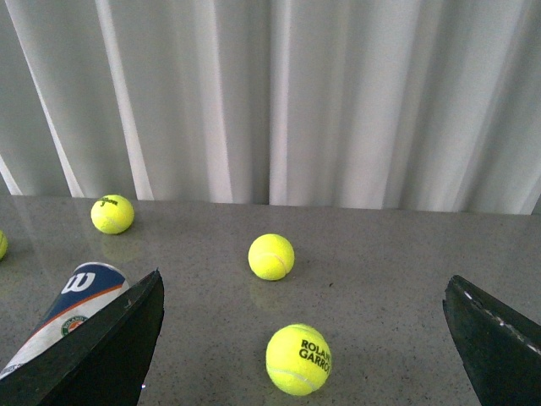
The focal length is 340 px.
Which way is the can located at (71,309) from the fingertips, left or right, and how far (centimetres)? 22.3 centimetres to the left
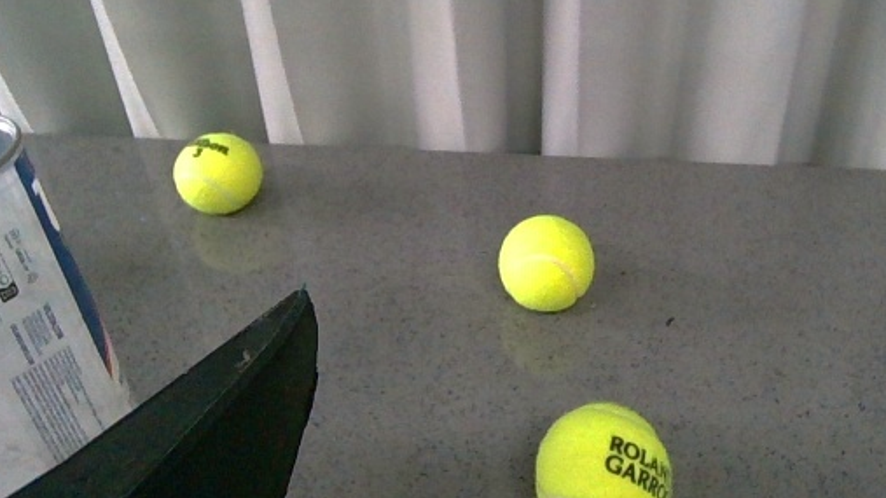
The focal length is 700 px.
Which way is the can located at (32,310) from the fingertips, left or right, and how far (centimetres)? 19.7 centimetres to the left
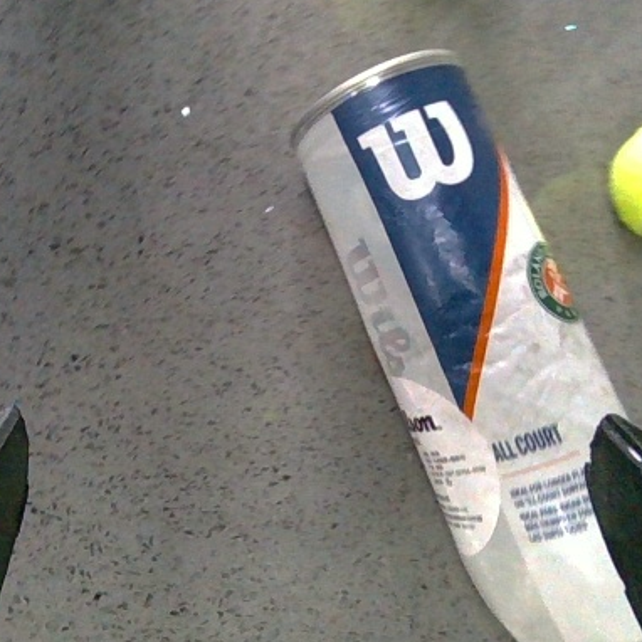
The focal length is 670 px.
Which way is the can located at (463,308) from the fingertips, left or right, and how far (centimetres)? 6.6 centimetres to the right
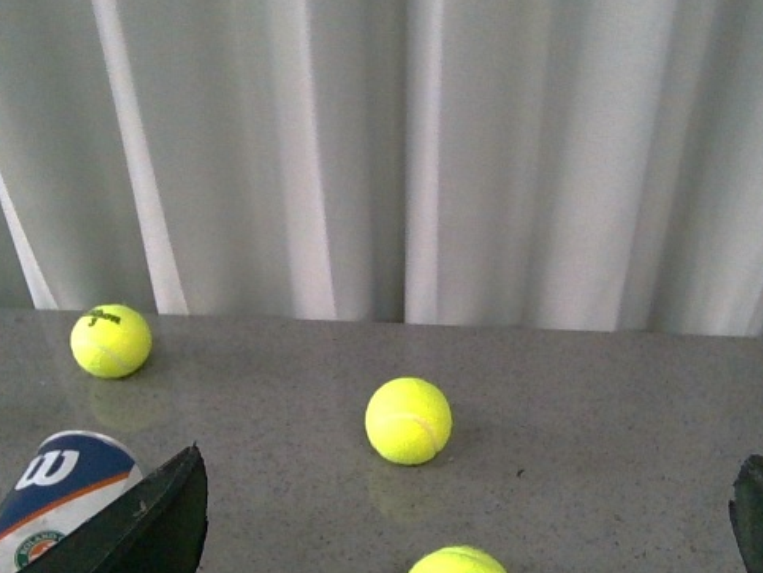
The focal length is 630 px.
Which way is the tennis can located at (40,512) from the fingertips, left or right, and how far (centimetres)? 21.7 centimetres to the left
